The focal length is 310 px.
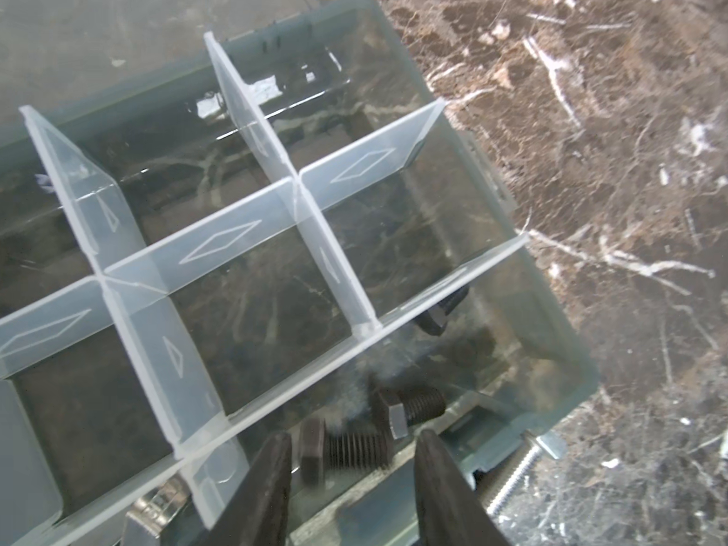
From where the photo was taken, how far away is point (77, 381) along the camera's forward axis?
0.141 metres

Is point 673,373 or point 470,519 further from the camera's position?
point 673,373

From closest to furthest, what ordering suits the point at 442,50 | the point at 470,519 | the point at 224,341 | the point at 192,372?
the point at 470,519
the point at 192,372
the point at 224,341
the point at 442,50

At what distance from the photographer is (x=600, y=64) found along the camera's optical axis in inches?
9.19

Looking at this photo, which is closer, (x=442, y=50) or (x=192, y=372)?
(x=192, y=372)

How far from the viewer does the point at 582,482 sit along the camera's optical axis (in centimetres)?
17.8

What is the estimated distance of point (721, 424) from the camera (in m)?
0.199

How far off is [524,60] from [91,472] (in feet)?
1.092

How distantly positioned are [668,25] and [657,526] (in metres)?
0.328

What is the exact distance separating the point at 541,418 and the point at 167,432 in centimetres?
13.7

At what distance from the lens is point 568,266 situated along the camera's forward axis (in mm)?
199

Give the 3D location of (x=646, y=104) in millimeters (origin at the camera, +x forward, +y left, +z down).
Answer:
(234, -204, -114)

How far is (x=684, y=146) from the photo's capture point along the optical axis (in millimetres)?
233

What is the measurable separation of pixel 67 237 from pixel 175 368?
95 mm

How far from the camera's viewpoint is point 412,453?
0.535ft

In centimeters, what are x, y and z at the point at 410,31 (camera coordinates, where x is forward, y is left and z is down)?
(21.0, -3.1, -15.0)

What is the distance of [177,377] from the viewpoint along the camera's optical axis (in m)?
0.117

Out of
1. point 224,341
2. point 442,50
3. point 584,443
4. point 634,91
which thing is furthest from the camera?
point 634,91

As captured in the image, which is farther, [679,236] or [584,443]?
[679,236]

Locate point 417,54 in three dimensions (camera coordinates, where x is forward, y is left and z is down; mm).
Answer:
(207, -35, -134)

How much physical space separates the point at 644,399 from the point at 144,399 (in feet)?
0.902

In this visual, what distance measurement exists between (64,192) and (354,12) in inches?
5.50

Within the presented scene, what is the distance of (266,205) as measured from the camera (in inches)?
4.90
